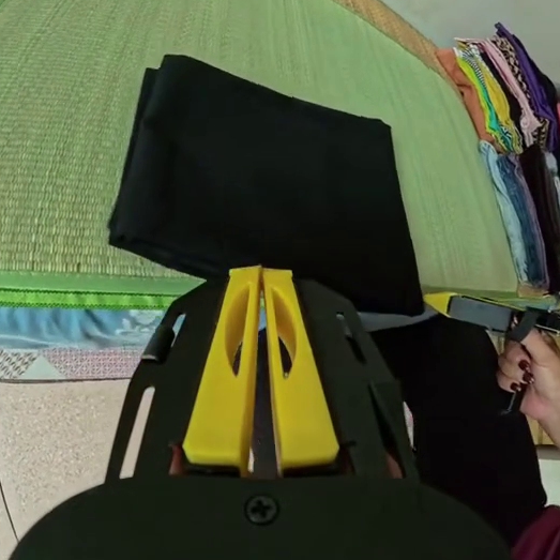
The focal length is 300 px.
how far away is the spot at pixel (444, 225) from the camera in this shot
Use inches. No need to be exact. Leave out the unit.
30
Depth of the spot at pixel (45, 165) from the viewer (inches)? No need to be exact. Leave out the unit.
12
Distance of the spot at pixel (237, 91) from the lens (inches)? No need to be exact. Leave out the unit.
17
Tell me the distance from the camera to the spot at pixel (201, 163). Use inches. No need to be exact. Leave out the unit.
15
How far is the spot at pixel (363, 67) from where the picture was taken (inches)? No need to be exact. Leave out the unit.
30
